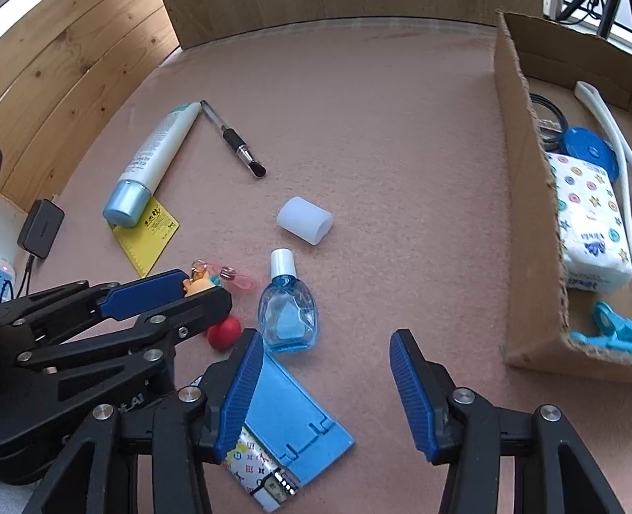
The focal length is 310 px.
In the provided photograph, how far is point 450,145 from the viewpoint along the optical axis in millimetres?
183

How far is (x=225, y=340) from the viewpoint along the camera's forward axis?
15.7cm

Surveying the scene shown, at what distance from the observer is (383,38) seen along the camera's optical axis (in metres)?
0.263

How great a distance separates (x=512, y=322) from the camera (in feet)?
0.399

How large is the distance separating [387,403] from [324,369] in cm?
3.6

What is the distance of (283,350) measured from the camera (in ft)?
0.481

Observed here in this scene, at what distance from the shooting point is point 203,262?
0.191 m

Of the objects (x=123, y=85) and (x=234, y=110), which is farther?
(x=123, y=85)

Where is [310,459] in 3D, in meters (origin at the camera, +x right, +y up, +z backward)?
(-0.003, -0.099, -0.126)

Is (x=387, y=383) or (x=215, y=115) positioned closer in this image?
(x=387, y=383)

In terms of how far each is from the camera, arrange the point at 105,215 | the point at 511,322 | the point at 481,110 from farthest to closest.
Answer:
1. the point at 105,215
2. the point at 481,110
3. the point at 511,322

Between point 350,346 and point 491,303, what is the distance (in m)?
0.077

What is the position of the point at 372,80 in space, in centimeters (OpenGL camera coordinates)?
(4.8, 15.3, -23.1)

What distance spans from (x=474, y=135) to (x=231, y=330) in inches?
7.92

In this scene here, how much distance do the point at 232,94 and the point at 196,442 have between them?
1.012 feet

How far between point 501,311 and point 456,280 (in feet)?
0.098

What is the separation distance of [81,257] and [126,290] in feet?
0.536

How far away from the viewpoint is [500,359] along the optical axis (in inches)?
4.93

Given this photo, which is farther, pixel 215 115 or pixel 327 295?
pixel 215 115

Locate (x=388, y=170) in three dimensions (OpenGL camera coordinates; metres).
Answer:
(0.046, 0.056, -0.187)

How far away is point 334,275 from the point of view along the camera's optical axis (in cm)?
16.7

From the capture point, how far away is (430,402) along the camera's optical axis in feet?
0.236

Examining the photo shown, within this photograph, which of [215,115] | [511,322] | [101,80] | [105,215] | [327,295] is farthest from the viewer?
[101,80]
